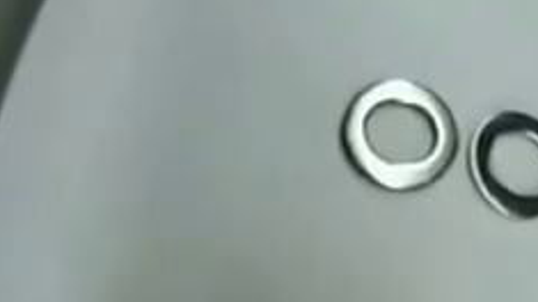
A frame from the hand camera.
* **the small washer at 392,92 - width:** 3 cm.
